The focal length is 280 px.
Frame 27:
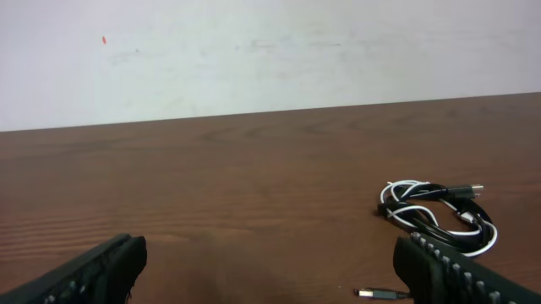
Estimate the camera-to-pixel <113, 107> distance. 22.2 inches
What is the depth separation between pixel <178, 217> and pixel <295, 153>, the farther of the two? 5.0 inches
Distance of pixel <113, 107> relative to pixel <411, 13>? 25.4 inches
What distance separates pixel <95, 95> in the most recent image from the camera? 21.5 inches
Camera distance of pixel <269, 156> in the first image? 18.2 inches
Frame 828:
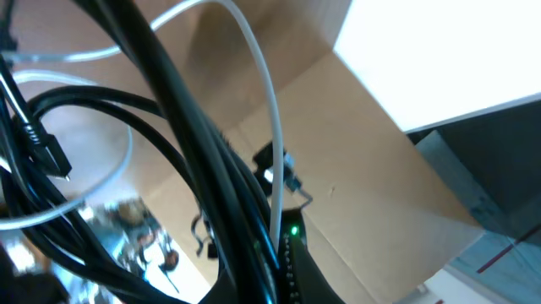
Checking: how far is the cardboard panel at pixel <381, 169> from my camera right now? 35.1 inches
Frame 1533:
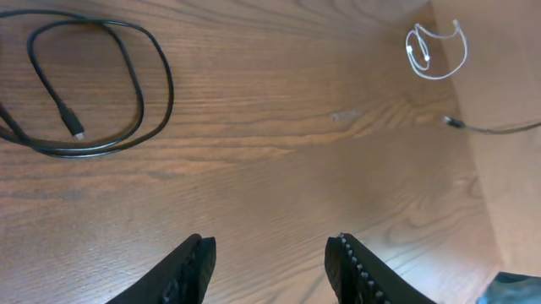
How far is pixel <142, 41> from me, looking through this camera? 12.6 inches
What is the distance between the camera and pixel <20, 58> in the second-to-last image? 8.6 inches
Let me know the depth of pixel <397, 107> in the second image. 32.5 inches
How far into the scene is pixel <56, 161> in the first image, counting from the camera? 18.1 inches
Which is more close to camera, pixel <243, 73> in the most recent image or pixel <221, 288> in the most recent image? Pixel <221, 288> in the most recent image
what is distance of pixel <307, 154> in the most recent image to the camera 17.0 inches
